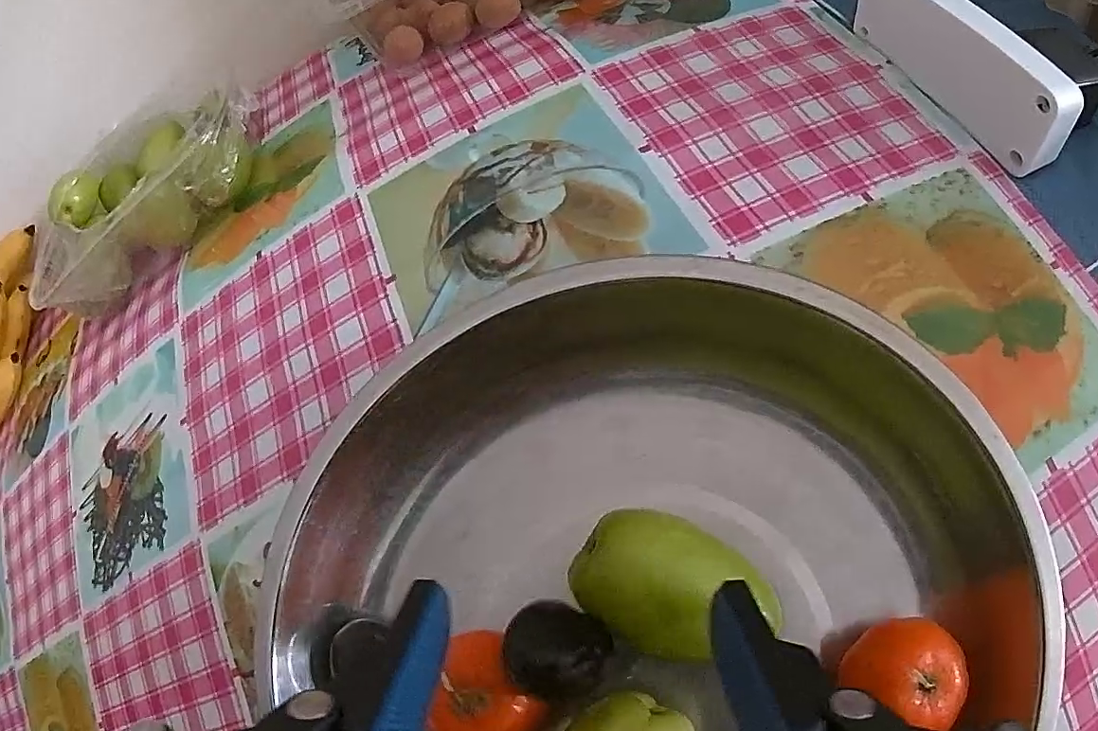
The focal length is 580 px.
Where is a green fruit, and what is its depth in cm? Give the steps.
Location: (649, 573)
Edges: (639, 650), (715, 537)
Span in the image = sqrt((715 - 639)**2 + (650 - 537)**2) = 136 px
Actual span ~ 3.5 cm
Depth = focal length * actual span / span in the image = 580 * 3.5 / 136 = 14.9 cm
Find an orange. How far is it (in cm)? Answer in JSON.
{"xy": [907, 663], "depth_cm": 11.8}
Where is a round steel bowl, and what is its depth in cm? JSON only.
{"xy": [748, 402], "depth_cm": 17.0}
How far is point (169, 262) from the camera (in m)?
0.273
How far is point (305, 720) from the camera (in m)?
0.072
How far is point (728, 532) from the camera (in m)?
0.165
